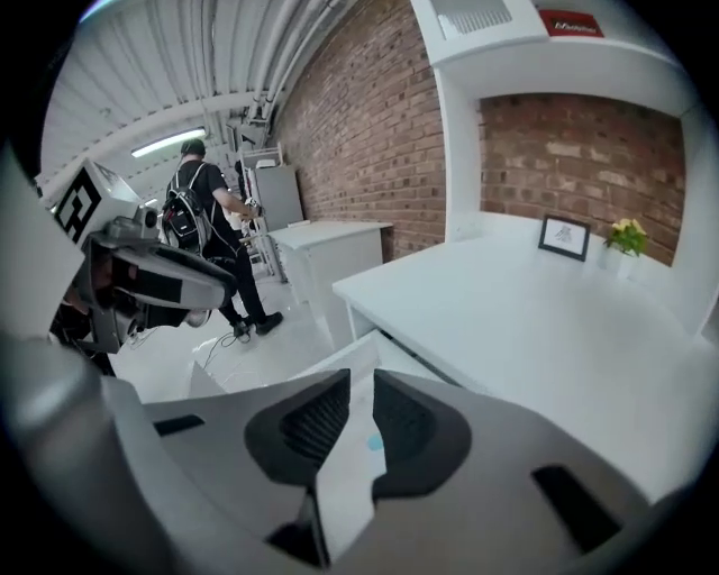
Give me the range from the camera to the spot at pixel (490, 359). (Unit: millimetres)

120mm.

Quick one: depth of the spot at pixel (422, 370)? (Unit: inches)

10.0in.

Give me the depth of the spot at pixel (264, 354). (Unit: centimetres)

114.3cm.

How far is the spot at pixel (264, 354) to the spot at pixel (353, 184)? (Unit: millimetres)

1452mm.

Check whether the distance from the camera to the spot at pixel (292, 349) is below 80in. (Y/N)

Y.

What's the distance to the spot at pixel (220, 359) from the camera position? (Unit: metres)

1.070m.

